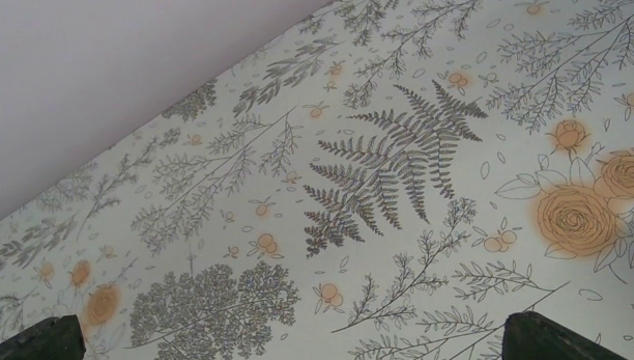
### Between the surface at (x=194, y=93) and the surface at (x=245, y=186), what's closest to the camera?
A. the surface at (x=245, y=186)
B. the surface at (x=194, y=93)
A

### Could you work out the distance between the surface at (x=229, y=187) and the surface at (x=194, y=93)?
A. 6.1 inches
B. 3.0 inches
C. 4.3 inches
C

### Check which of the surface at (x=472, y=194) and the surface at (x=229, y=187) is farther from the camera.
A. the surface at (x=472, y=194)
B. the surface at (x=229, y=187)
B

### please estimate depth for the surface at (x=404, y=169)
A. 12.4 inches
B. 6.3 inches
A

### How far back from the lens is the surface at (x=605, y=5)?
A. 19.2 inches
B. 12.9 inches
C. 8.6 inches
B

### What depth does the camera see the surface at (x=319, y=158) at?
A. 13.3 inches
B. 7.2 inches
A

